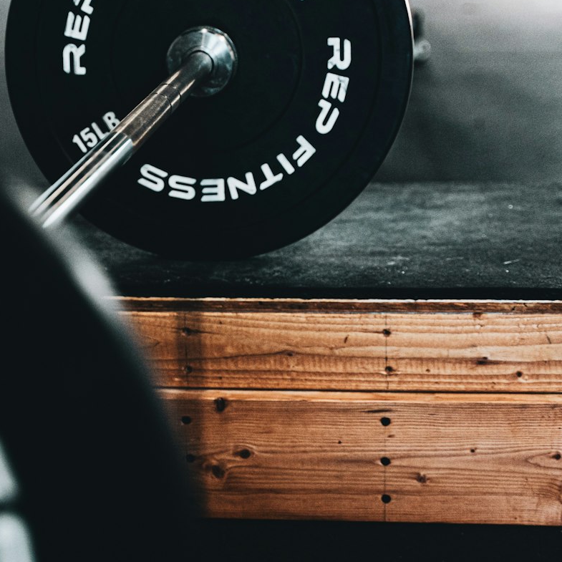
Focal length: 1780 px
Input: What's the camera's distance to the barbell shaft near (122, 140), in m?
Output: 2.40
